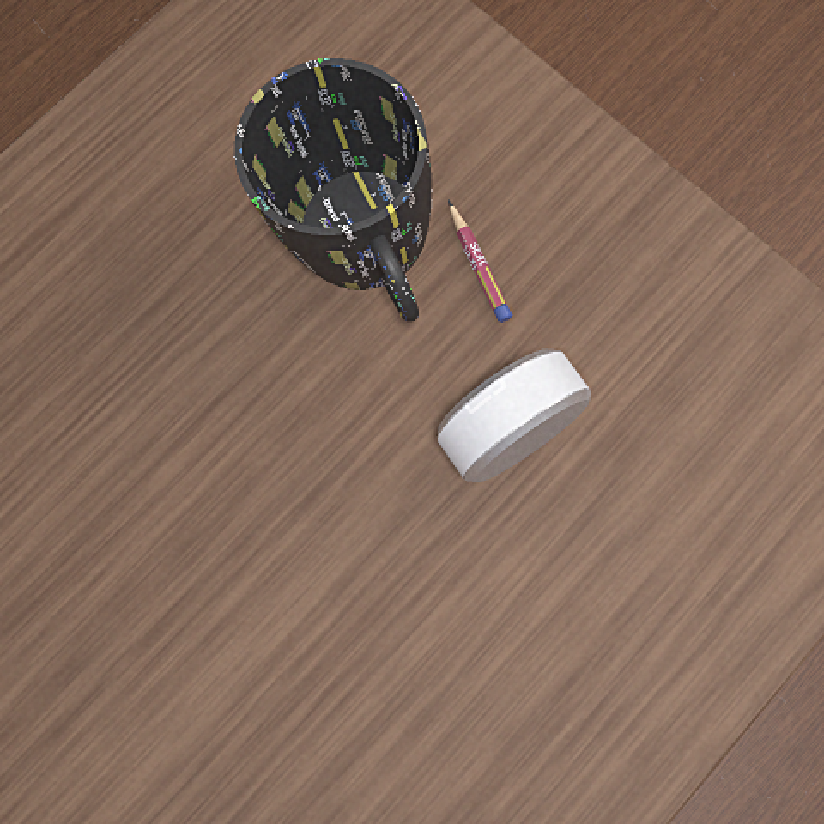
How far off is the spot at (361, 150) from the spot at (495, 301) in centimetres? 12.4 cm
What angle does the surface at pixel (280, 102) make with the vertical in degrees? 1°
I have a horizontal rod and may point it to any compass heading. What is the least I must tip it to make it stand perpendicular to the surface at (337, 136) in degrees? 6°
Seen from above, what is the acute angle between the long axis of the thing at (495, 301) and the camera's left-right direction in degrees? 66°
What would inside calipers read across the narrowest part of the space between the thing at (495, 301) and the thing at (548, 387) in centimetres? 4.3 cm
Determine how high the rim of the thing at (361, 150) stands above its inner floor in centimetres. 10.7 cm
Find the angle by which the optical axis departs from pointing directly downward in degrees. 14°
